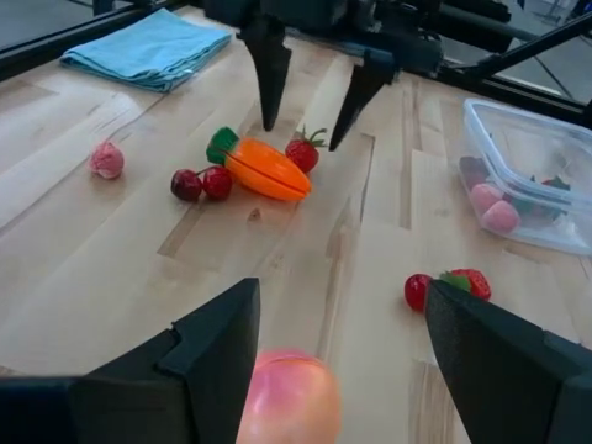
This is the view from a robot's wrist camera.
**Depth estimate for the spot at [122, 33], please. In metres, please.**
Roughly 0.537 metres.

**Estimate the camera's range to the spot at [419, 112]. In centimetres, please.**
The depth is 57.9 centimetres.

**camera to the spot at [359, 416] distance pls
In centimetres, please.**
Depth: 22.6 centimetres.

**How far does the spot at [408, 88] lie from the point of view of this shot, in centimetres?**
64.6 centimetres, roughly.

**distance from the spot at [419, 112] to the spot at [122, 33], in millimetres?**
The distance is about 424 millimetres.

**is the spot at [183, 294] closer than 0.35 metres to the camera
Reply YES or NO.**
YES

